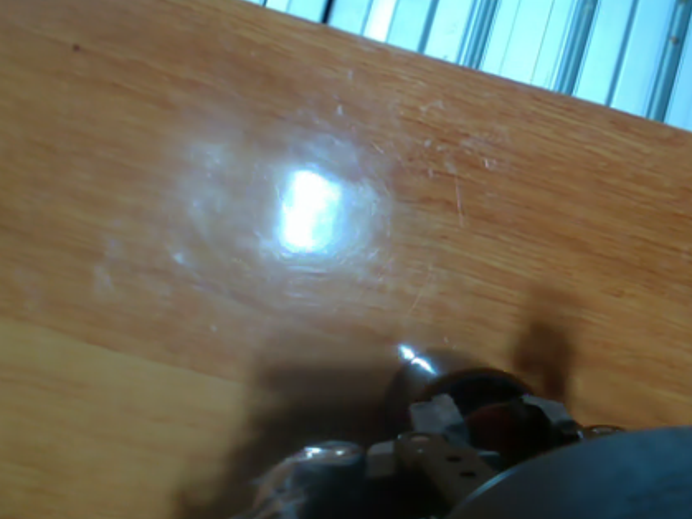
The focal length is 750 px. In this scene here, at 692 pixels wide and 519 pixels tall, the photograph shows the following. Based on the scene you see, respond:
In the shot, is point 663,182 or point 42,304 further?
point 663,182

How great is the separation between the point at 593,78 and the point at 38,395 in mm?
284

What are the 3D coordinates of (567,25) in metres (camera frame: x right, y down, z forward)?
(0.103, -0.109, 0.346)

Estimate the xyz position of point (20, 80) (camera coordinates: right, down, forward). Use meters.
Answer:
(-0.140, -0.077, 0.324)

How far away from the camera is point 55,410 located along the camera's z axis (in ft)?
1.050

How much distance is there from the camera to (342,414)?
0.328m

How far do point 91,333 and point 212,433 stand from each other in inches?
2.65

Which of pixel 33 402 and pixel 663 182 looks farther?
pixel 663 182

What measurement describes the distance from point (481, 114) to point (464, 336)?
10.0 cm

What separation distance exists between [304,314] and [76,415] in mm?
105

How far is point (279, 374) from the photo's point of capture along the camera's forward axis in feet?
1.073

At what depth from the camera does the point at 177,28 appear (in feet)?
1.084

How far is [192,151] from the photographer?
32.8 centimetres

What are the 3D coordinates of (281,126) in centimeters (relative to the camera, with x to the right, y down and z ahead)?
(-2.9, -5.9, 33.2)

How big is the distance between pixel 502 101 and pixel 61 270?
20.8cm

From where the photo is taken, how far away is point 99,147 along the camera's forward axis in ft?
1.068

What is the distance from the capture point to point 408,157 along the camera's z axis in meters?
0.335

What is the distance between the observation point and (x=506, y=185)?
13.27 inches

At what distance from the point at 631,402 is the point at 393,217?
13.6cm

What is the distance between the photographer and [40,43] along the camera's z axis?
0.326 metres
